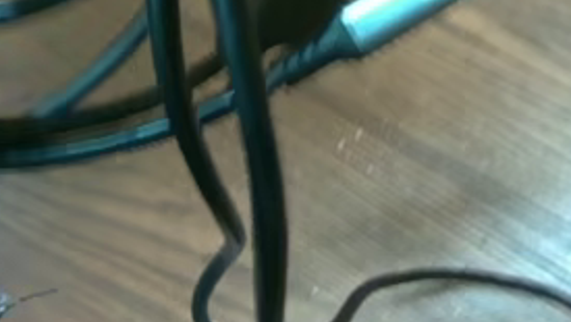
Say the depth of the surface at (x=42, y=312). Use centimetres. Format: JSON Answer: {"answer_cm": 39.4}
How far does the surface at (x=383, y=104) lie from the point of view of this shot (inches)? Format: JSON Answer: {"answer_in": 13.5}
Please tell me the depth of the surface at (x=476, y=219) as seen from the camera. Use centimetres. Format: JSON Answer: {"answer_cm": 31.3}
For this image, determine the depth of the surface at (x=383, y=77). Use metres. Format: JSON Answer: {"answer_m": 0.346}
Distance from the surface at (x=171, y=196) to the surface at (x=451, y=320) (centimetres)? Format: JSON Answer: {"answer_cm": 16.3}
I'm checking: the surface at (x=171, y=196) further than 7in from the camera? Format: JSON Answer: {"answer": true}
